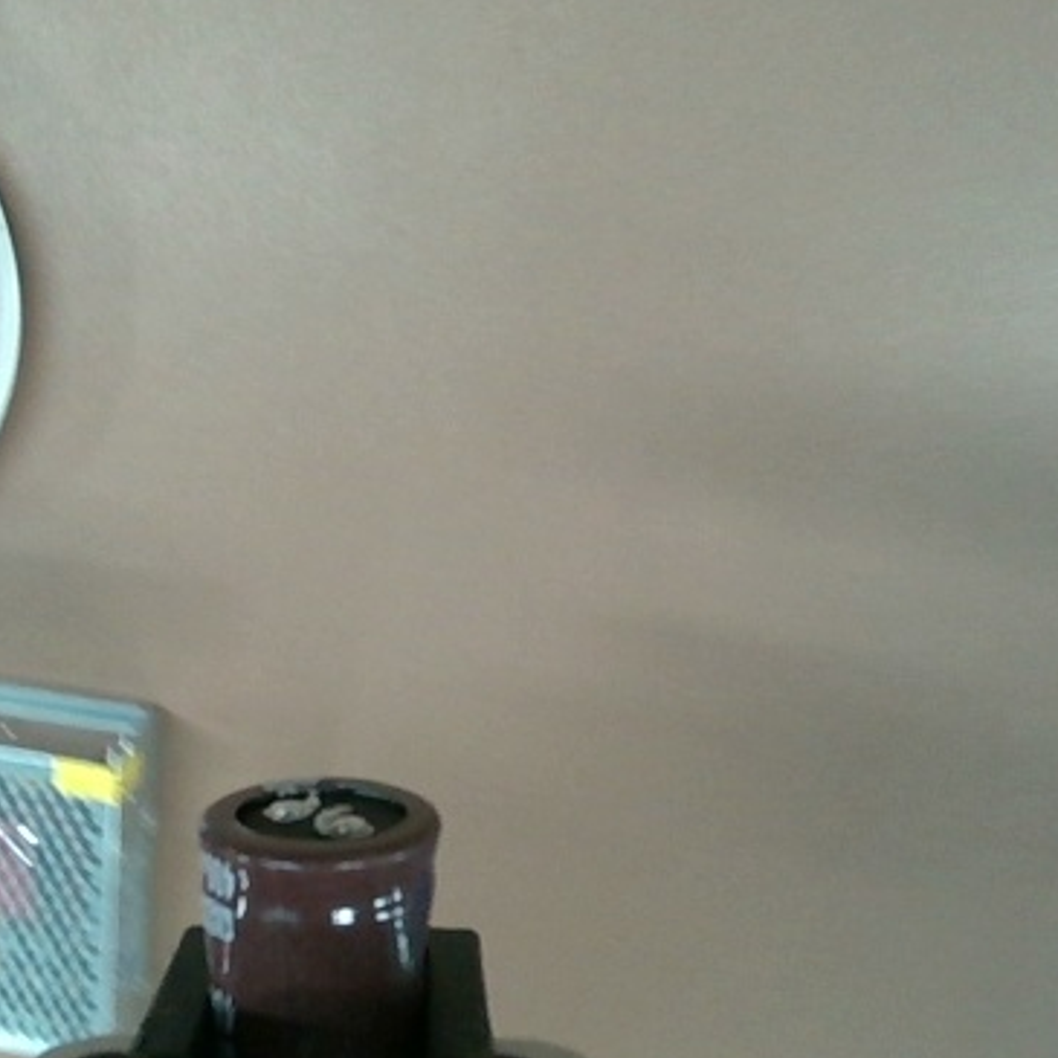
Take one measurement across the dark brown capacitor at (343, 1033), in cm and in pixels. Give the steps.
Actual size: about 2.3 cm
Endpoints: (227, 1033), (427, 1033)
Size in pixels = 427 - 227 = 200 px
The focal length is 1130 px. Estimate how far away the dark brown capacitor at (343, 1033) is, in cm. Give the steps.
Distance = focal length * actual size / size in pixels = 1130 * 2.3 / 200 = 13.0 cm
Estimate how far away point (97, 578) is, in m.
0.359
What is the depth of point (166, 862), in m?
0.385
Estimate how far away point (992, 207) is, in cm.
29.5
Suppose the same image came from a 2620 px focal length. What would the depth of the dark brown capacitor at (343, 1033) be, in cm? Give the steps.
Distance = focal length * actual size / size in pixels = 2620 * 2.3 / 200 = 30.1 cm
